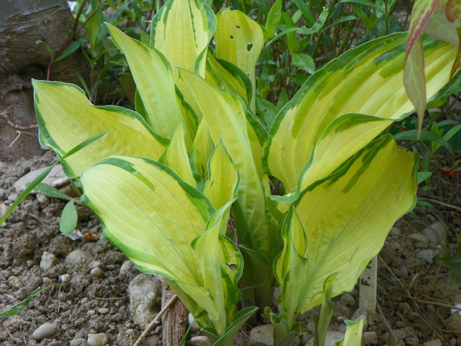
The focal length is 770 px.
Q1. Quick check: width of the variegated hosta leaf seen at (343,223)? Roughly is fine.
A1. 10 centimetres.

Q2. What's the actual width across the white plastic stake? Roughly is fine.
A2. 2 centimetres.

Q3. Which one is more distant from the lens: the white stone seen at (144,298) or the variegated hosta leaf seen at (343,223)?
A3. The white stone.

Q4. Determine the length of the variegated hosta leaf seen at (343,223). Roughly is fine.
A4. 22 centimetres.

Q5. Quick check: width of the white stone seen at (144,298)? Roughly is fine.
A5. 4 centimetres.

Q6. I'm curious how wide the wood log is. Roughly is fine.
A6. 3 centimetres.

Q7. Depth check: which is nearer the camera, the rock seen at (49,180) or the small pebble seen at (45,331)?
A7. The small pebble.

